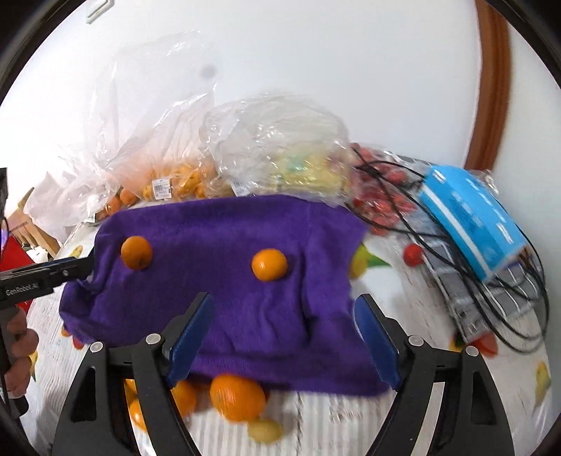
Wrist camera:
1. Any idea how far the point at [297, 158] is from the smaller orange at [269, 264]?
12.2 centimeters.
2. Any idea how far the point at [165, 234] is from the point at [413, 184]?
38.0 centimeters.
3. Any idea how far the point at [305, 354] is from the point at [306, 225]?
14.5 centimeters.
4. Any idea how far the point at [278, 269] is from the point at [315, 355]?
9.0 centimeters.
